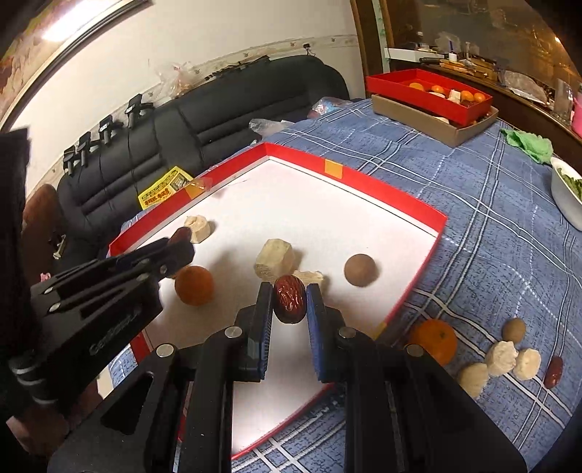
Which lies at a shorter distance from the camera: the spot at <315, 261> or the spot at <297, 207>?
the spot at <315, 261>

Measure how far the spot at <315, 261> and the red-rimmed tray located at <388, 257> are from each other. Give it in cm. A rough figure will do.
6 cm

How far does the camera sit from the spot at <344, 223>? Give it in cm. A rough figure will do.
21 cm

Need depth of the red-rimmed tray located at <388, 257> from the camera. Give it in cm. A rough figure will do.
18 cm

From the camera, how far is the spot at <215, 221>? Give it in cm. A rough figure will do.
25 cm

Tell me which of the spot at <401, 244> and the spot at <284, 105> sits nearer to the lens.
the spot at <401, 244>

